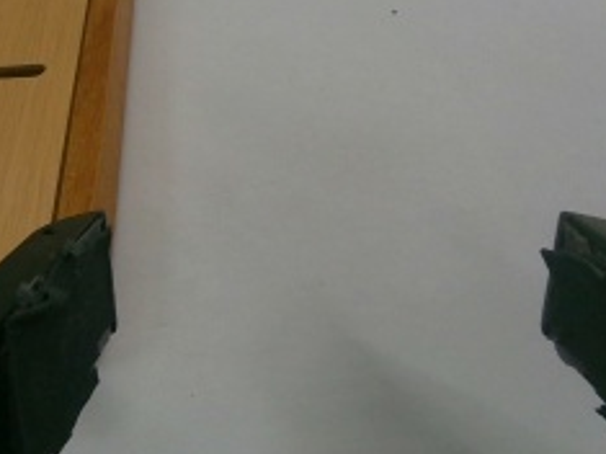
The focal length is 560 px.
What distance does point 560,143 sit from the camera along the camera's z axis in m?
0.179

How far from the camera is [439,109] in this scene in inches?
7.26

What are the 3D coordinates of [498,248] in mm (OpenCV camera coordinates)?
(54, 6, 157)

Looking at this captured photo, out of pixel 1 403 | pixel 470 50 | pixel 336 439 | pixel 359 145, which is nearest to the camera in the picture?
pixel 1 403

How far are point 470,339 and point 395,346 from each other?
1.9 cm

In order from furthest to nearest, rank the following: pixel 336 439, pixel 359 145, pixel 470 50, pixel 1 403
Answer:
1. pixel 470 50
2. pixel 359 145
3. pixel 336 439
4. pixel 1 403

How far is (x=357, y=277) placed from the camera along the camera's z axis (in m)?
0.152

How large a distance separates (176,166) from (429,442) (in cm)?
10.3

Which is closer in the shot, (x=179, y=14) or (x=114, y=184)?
(x=114, y=184)

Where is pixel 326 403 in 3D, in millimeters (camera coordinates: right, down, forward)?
(5, 42, 134)

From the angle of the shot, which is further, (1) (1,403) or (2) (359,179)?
(2) (359,179)

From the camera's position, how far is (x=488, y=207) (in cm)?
16.5

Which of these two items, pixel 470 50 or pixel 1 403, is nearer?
pixel 1 403

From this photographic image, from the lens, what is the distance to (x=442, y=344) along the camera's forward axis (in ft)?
0.467

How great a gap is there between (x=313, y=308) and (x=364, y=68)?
92 millimetres

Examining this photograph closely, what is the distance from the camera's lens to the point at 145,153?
17.2 cm

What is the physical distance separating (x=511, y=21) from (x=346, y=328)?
13.9 cm

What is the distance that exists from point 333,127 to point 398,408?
0.088 m

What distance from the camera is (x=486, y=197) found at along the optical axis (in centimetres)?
16.6

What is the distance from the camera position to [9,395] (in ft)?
0.205

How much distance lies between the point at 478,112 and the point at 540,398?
92mm

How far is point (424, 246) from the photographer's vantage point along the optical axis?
15.7 cm

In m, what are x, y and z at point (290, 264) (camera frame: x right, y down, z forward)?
(-0.004, 0.010, 0.153)
